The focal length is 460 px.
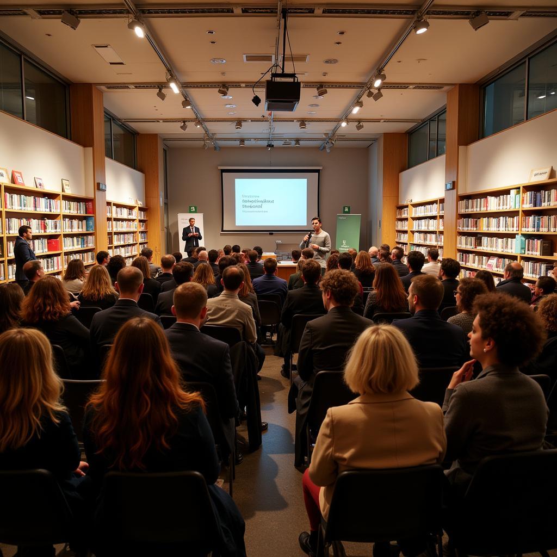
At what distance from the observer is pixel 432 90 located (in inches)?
375

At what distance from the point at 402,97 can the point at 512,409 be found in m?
9.70

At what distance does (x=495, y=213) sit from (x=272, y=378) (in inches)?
220

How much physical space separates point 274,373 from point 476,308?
3.69m

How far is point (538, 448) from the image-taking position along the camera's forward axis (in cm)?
165

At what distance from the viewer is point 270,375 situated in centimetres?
527

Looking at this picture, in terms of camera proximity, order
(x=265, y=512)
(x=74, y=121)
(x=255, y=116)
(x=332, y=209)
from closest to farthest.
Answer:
(x=265, y=512), (x=74, y=121), (x=255, y=116), (x=332, y=209)

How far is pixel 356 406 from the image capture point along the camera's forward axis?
1.54m

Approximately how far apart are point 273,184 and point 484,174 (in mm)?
8073

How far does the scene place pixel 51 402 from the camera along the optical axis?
5.32ft

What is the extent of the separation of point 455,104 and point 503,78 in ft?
3.73

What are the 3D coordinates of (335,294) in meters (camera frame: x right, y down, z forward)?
(0.36, 0.10, 2.88)

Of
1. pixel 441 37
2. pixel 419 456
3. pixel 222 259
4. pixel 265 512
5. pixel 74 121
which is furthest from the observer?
pixel 74 121

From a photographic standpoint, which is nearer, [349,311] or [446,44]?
[349,311]

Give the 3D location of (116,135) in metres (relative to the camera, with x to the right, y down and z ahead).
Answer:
(-4.19, -3.70, 12.00)

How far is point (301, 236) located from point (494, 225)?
27.1ft

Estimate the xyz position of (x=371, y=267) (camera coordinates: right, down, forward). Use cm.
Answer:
(126, -14, 628)

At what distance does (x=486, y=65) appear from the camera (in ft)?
26.2

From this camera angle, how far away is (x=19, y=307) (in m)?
3.11

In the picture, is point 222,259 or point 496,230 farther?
point 496,230

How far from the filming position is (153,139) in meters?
13.8

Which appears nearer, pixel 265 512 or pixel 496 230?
pixel 265 512

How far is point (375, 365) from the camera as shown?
1.54m
